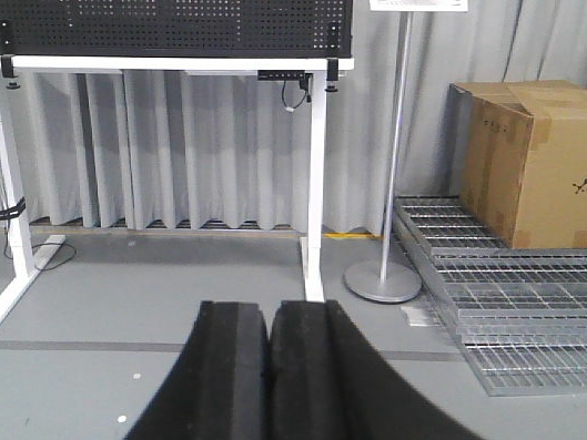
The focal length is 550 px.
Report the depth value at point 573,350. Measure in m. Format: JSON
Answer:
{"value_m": 1.69}
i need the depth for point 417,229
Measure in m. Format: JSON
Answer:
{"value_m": 2.05}
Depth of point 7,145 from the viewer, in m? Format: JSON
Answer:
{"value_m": 1.77}
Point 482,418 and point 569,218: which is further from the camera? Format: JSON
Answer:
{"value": "point 569,218"}
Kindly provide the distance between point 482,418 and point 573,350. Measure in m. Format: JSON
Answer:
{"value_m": 0.43}
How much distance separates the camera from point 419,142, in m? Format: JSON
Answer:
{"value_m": 2.43}
